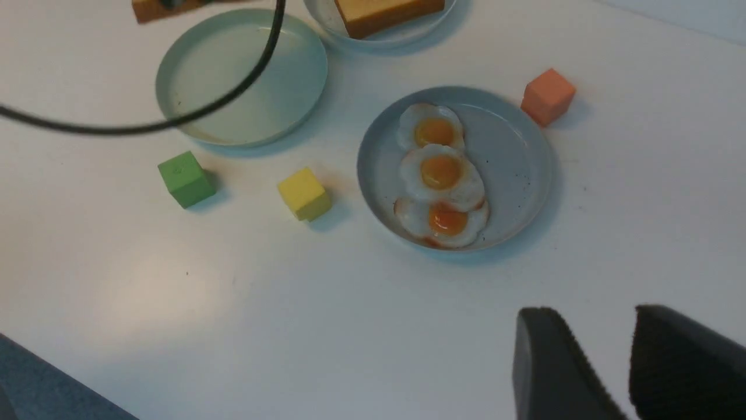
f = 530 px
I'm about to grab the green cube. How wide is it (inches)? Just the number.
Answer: 1.4
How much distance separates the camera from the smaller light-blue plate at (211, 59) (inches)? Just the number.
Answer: 24.0
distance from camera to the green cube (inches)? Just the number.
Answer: 20.1
